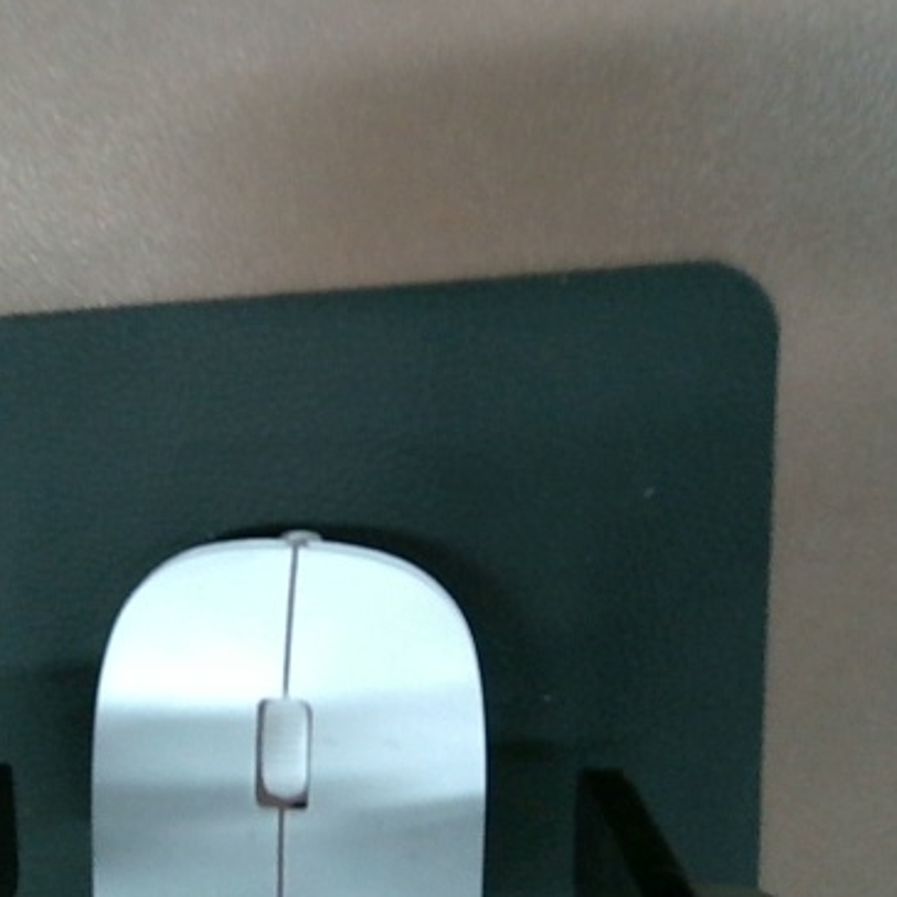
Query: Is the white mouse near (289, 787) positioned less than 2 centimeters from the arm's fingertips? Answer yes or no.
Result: No.
